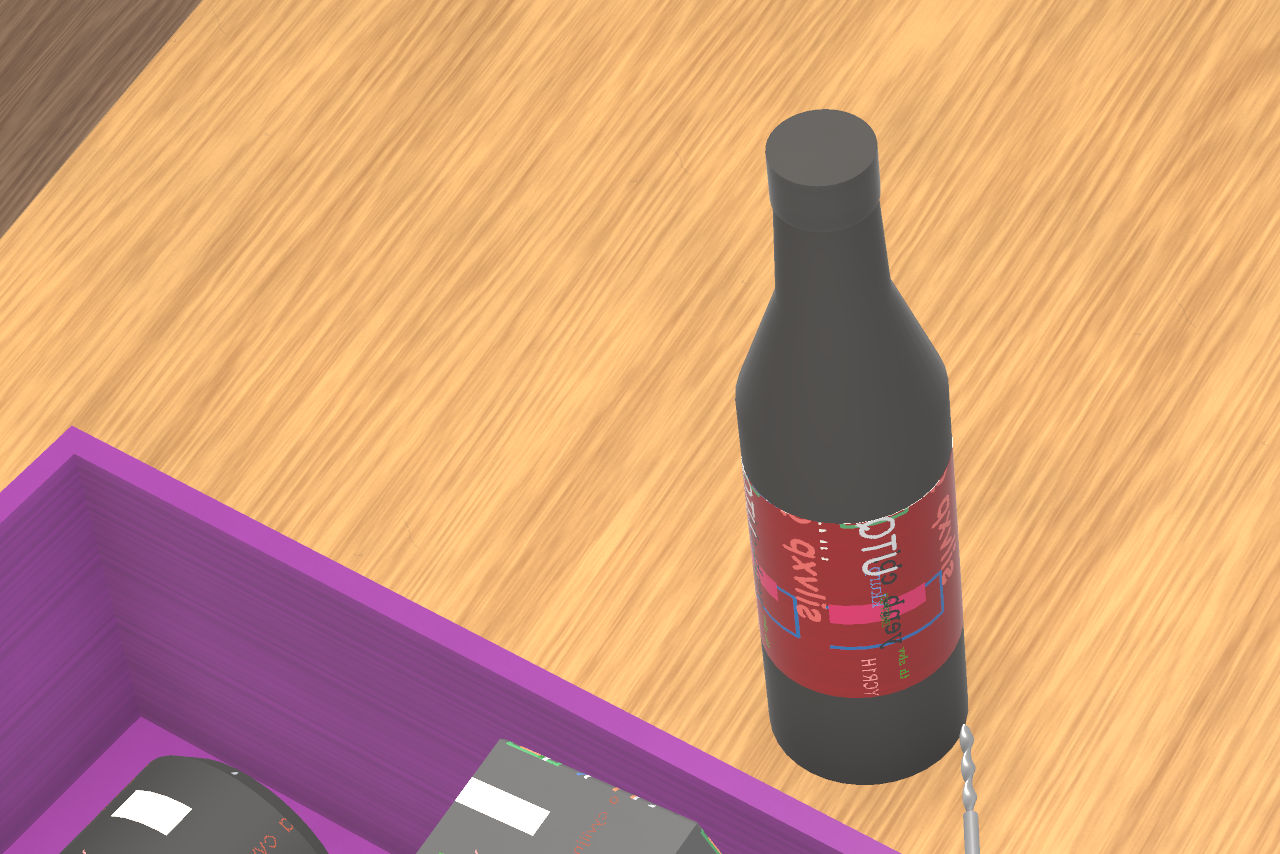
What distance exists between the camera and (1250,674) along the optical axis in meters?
1.449

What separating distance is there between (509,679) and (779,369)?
113 mm

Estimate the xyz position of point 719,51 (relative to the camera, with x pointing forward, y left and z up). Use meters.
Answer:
(1.663, -0.027, 0.129)

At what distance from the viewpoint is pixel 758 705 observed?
1458 millimetres

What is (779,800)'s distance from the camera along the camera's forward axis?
1.277m

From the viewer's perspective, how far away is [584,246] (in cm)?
160.2

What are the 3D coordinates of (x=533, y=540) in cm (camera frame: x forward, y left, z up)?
(151.3, 3.3, -3.6)

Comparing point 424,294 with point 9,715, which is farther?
point 424,294

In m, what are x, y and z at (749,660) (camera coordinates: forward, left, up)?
(1.471, -0.033, -0.071)

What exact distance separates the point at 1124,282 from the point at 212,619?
0.343 m

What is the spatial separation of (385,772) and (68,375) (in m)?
0.247

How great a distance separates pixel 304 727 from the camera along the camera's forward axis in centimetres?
140.9

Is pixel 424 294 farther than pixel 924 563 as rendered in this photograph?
Yes

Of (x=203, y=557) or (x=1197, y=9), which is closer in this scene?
(x=203, y=557)

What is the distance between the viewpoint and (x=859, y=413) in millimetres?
1326

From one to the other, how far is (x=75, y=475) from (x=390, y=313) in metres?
0.217

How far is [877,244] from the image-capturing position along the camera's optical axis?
130.3cm

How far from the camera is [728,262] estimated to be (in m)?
1.591

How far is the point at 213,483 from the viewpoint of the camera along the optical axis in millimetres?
1542

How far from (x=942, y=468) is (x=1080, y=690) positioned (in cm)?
12.4

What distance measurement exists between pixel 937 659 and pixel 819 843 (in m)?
0.150
